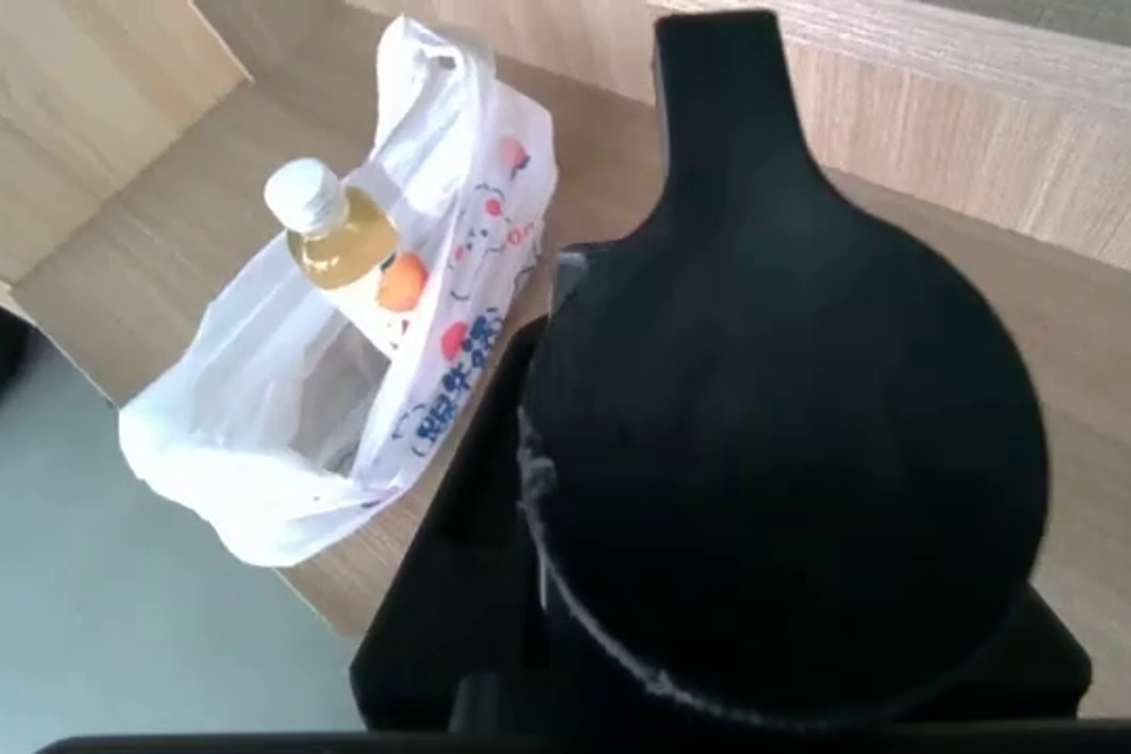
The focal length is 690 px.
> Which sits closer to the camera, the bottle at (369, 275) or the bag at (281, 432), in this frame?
the bottle
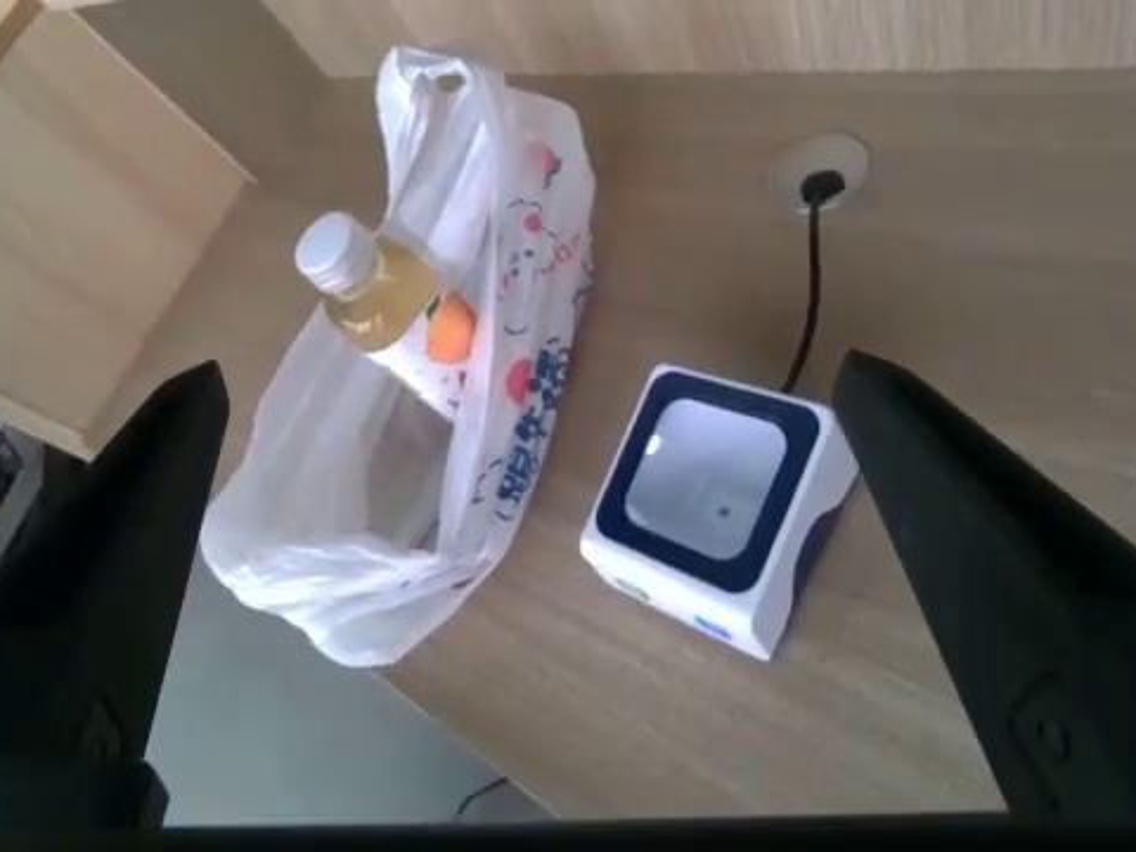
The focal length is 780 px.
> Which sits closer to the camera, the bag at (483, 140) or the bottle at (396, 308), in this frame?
the bottle
